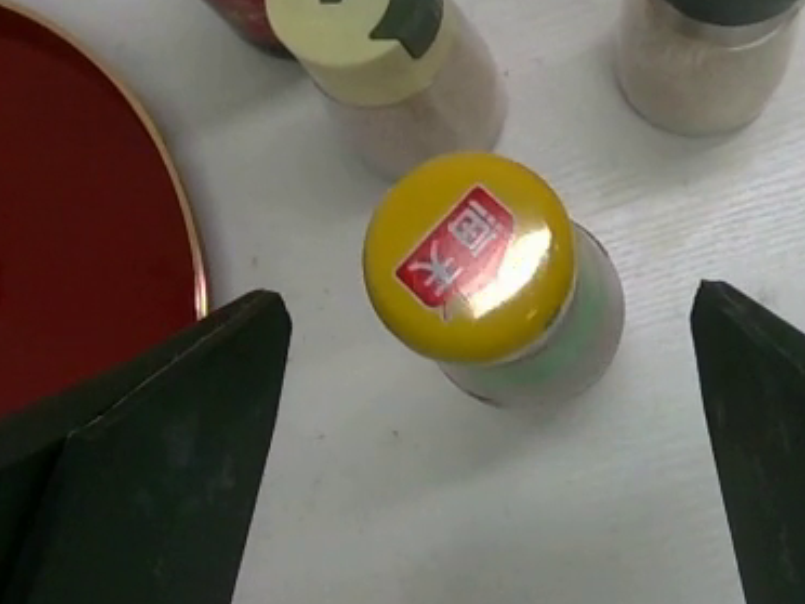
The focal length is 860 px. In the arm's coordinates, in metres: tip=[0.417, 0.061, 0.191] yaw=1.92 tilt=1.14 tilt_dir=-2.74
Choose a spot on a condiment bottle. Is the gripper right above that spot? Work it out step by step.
Condiment bottle: pixel (485, 280)
Where the gripper would land: (488, 306)
Gap right in the picture ≈ 0.004 m
Gap up in the picture ≈ 0.001 m
Picture right, in the arm's axes = (cos(yaw), sin(yaw)) = (cos(1.92), sin(1.92)) = (-0.342, 0.940)
Picture up, in the arm's axes = (-sin(yaw), cos(yaw)) = (-0.940, -0.342)
Move = gap right × picture right + gap up × picture up = 0.004 × (-0.342, 0.940) + 0.001 × (-0.940, -0.342) = (-0.002, 0.003) m
Target = tip + move = (0.417, 0.061) + (-0.002, 0.003) = (0.415, 0.064) m
Length of the move = √((-0.002)² + 0.003²) = 0.004 m
Lined up (within 0.02 m)? 0.004 < 0.02, so yes
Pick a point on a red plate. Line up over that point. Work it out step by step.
Red plate: pixel (9, 247)
Where the gripper would land: (488, 306)
Gap right in the picture ≈ -0.218 m
Gap up in the picture ≈ 0.052 m
Picture right, in the arm's axes = (cos(yaw), sin(yaw)) = (cos(1.92), sin(1.92)) = (-0.342, 0.940)
Picture up, in the arm's axes = (-sin(yaw), cos(yaw)) = (-0.940, -0.342)
Move = gap right × picture right + gap up × picture up = -0.218 × (-0.342, 0.940) + 0.052 × (-0.940, -0.342) = (0.026, -0.223) m
Target = tip + move = (0.417, 0.061) + (0.026, -0.223) = (0.443, -0.162) m
Length of the move = √(0.026² + (-0.223)²) = 0.225 m
Lined up already (within 0.02 m)? 0.225 ≥ 0.02, so no
